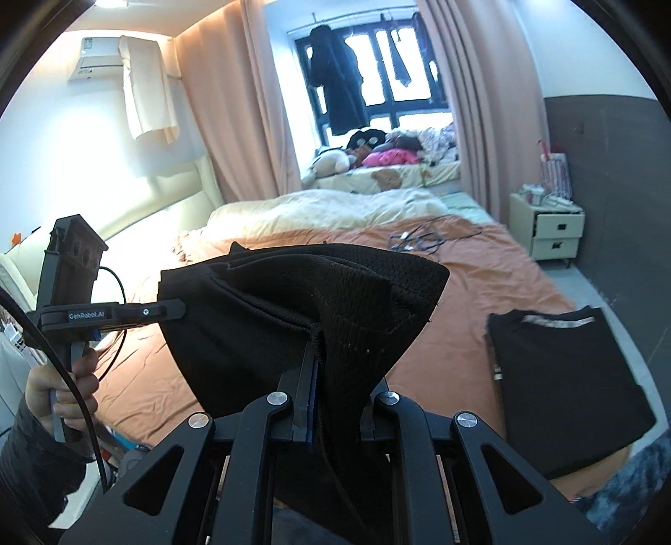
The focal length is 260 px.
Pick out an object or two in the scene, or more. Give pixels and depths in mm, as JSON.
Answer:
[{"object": "nightstand", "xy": [553, 228], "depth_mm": 1136}]

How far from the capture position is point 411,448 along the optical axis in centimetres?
5.7

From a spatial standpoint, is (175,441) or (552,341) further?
(552,341)

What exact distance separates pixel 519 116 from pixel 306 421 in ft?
6.410

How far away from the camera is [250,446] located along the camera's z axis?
0.058 m

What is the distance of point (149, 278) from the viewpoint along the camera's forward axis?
103.6 cm

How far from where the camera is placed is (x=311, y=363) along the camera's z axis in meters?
0.100

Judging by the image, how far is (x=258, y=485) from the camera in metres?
0.046

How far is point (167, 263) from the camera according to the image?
1183 mm

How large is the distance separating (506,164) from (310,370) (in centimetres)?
184.2

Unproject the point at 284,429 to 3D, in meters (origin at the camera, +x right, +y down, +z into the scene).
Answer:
(-0.015, 0.043, 0.068)

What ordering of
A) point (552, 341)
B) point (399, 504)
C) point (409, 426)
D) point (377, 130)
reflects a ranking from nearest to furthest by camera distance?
point (399, 504)
point (409, 426)
point (552, 341)
point (377, 130)

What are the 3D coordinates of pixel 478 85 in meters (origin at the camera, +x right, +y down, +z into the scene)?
(0.912, -1.236, 1.127)

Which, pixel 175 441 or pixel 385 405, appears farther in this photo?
pixel 385 405

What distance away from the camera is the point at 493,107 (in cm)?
116.7

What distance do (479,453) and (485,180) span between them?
1.827 m

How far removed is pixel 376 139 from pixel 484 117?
0.964m

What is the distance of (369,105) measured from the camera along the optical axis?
1.888 meters
